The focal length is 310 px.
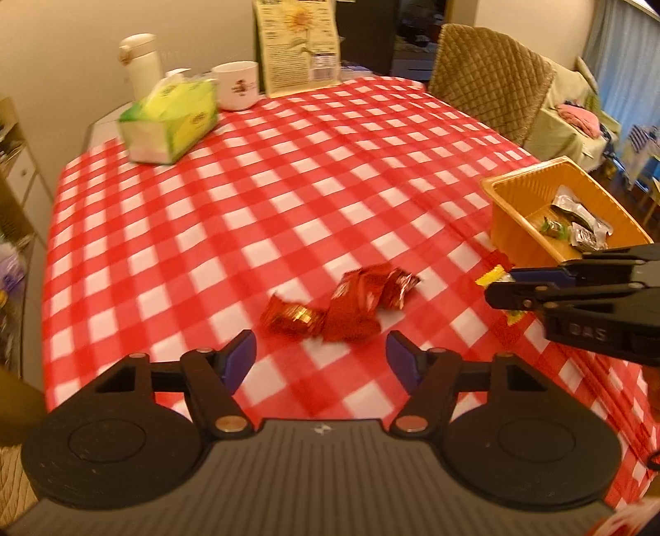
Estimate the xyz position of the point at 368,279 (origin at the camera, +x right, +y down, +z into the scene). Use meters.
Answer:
(0.036, 0.014, 0.236)

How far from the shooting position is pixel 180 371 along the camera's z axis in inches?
3.43

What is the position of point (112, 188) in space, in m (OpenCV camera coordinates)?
(-0.296, -0.102, 0.354)

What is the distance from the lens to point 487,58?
75.3 cm

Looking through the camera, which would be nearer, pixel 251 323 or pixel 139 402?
pixel 139 402

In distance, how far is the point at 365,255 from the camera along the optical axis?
290 millimetres

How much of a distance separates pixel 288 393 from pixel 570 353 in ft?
0.866

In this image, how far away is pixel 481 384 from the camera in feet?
0.261

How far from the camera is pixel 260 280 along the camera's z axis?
10.44 inches

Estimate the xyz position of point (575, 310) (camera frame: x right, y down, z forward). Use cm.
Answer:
(12.2, 2.4, 11.0)

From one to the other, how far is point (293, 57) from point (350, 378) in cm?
61.0

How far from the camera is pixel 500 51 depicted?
707 mm

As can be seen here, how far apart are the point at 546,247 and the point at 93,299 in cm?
42.4

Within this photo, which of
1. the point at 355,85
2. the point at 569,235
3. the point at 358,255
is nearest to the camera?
the point at 358,255

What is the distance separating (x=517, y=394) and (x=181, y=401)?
0.207 meters

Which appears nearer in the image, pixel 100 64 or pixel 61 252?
pixel 61 252

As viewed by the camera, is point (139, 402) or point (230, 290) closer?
point (139, 402)

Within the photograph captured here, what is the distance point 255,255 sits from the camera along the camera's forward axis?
28.4 centimetres

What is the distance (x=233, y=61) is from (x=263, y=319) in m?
1.227

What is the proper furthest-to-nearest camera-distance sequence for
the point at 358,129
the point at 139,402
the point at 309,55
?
the point at 309,55, the point at 358,129, the point at 139,402

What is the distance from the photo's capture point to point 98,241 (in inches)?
11.43

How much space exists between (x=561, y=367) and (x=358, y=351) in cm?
19.8

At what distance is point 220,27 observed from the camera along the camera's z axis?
0.899 meters
